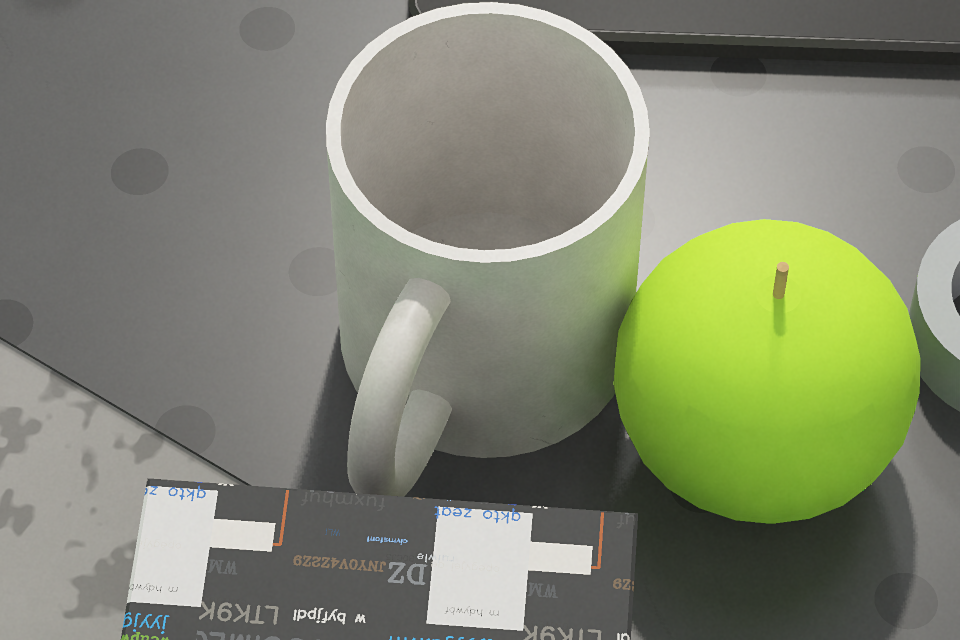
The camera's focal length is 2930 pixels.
Find the distance between the point at [622, 117] and the camera. Give it in centimetres. Tell me briefly.
Answer: The camera is 62.2 centimetres from the point at [622, 117].
Let me know the depth of the mug located at [481, 175]. Give it in centimetres. Tell me briefly.
Answer: Close to 67.4 centimetres.
How far into the scene is the point at [1, 94], counting from the camera (centimetres)? Tell me briefly.
Answer: Roughly 71.0 centimetres.
Report the depth value at the point at [481, 416]. Give it in centimetres. Tell me briefly.
Answer: That's 64.0 centimetres.
